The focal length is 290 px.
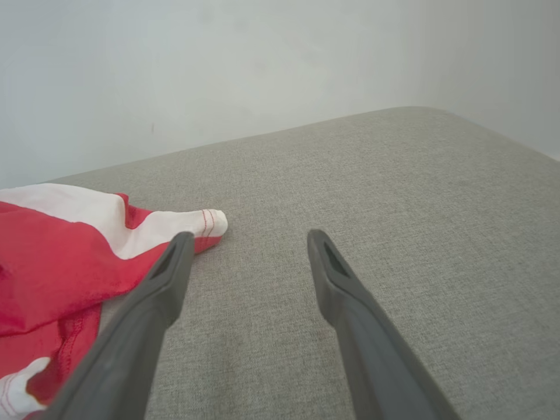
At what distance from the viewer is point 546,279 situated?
16.5 centimetres

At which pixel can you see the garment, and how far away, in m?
[3,263], 0.161 m

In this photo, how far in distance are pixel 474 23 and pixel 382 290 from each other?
59.4cm

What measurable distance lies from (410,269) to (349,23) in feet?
1.588

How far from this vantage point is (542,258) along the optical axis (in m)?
0.177

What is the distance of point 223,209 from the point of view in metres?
0.251

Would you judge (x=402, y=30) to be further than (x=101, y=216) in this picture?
Yes

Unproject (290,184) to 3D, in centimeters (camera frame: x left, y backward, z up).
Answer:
(-1.0, -27.2, 2.4)

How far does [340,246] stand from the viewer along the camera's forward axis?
200mm

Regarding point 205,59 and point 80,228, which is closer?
point 80,228

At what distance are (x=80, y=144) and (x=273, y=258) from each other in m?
0.531

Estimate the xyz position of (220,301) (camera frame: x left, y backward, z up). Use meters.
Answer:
(0.038, -0.175, -0.058)

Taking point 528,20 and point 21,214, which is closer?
point 21,214

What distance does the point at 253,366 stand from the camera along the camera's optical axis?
14.3cm

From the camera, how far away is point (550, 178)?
0.806ft

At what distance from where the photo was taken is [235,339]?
0.508 ft

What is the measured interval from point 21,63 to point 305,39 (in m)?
0.485

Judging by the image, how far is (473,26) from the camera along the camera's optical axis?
1.748 feet
